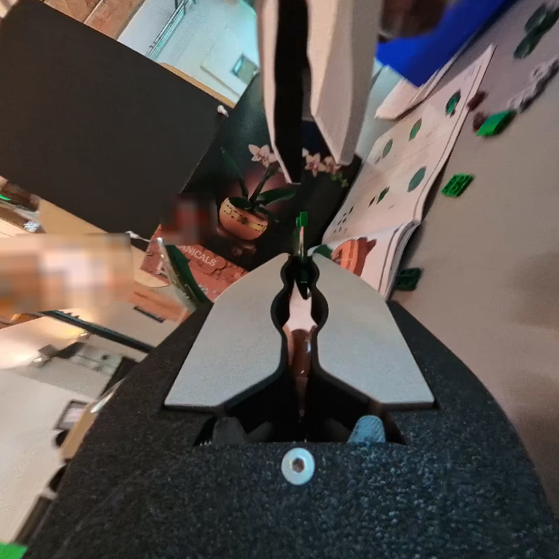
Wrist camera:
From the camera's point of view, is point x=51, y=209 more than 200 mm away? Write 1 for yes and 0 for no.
1
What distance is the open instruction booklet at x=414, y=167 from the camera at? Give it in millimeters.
258
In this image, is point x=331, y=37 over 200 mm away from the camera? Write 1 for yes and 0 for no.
0
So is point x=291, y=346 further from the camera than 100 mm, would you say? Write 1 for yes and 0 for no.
1
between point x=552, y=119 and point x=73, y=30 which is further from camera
point x=73, y=30
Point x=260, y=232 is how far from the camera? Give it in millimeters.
364
